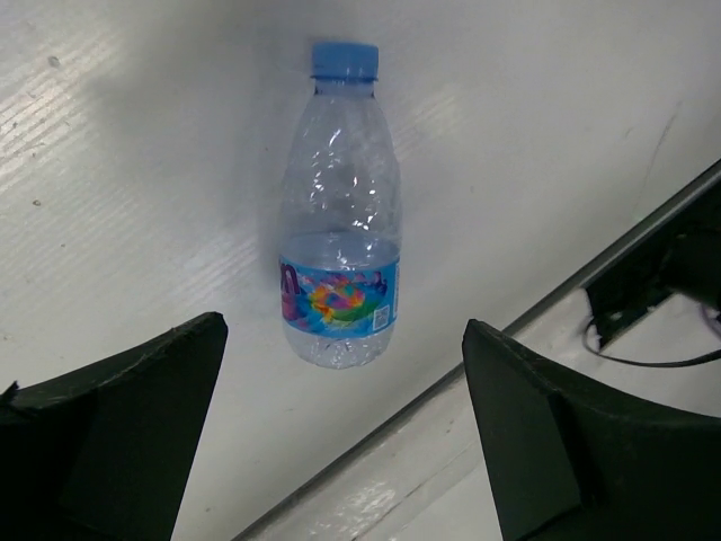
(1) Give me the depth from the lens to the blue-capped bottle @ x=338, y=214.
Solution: ~22.0 cm
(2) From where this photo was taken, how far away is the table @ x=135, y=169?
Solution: ~21.0 cm
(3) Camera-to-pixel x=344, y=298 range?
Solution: ~21.7 cm
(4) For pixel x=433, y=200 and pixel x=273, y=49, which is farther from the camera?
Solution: pixel x=433, y=200
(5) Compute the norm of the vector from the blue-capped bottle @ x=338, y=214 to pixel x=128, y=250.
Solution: ~10.9 cm
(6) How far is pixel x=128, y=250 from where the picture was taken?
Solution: ~22.6 cm
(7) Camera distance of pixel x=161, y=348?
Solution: ~10.9 cm
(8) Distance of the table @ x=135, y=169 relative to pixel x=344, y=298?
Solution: ~11.7 cm
